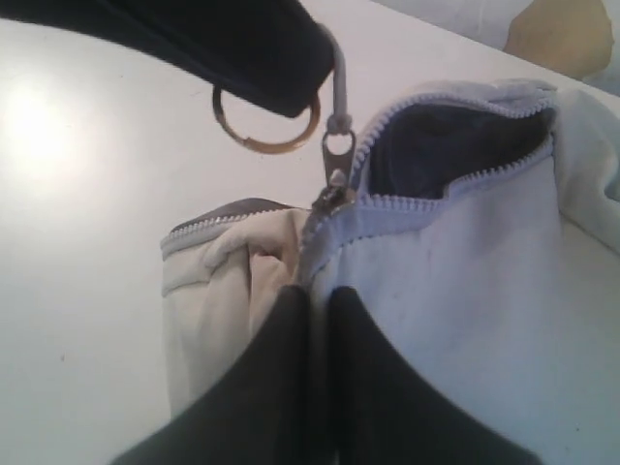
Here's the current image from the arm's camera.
**From where this photo was taken, how far away is the point at (216, 146)?
Options: 43.3 centimeters | 92.9 centimeters**
43.3 centimeters

**depth check: the point at (478, 27) beyond the point at (211, 400)?
Options: No | Yes**
Yes

**Tell me if the point at (362, 438) is beyond 11 centimeters from the camera.
Options: No | Yes**
No

**What's the depth to the point at (251, 157)?
Options: 23.0 centimeters | 42.2 centimeters | 77.3 centimeters | 12.5 centimeters**
42.2 centimeters

**Compute the depth of the point at (425, 51) in camera coordinates.
Options: 30.9 centimeters | 53.5 centimeters**
53.5 centimeters

**Can you measure the point at (362, 438) to the point at (251, 157)?
Options: 86.9 centimeters | 132.7 centimeters | 56.9 centimeters | 37.2 centimeters**
37.2 centimeters

